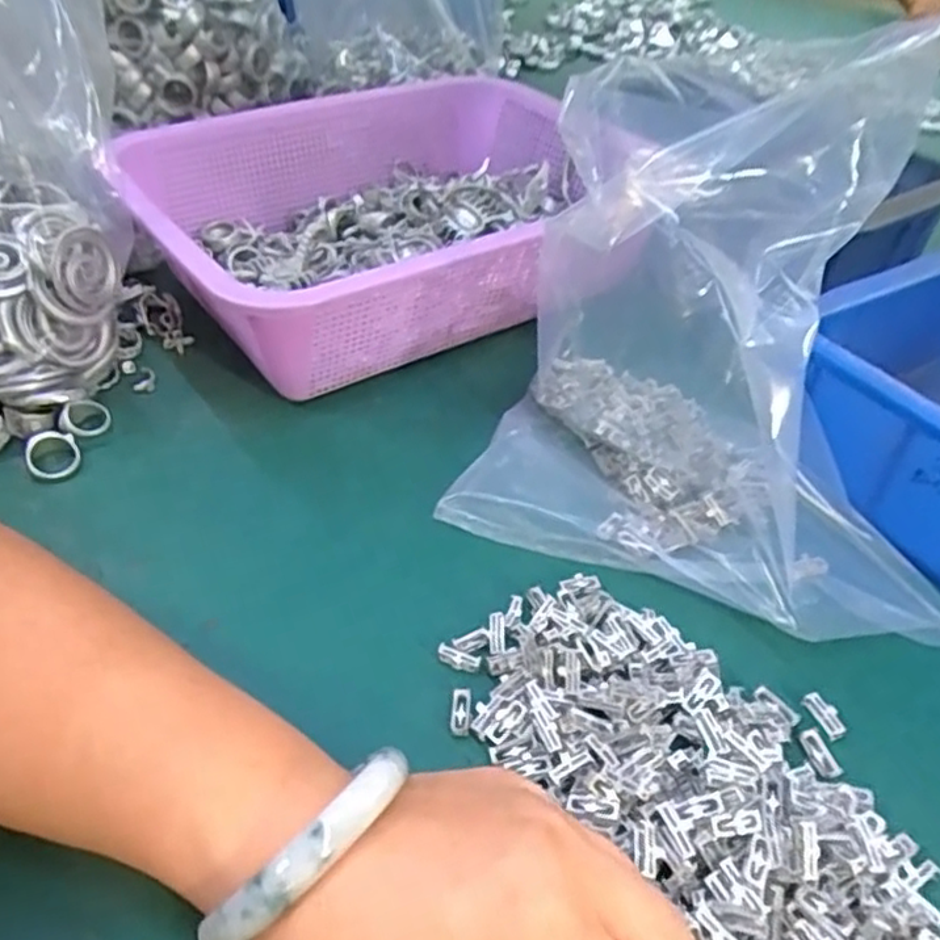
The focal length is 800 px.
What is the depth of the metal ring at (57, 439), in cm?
37.3
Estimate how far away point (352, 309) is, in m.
0.44
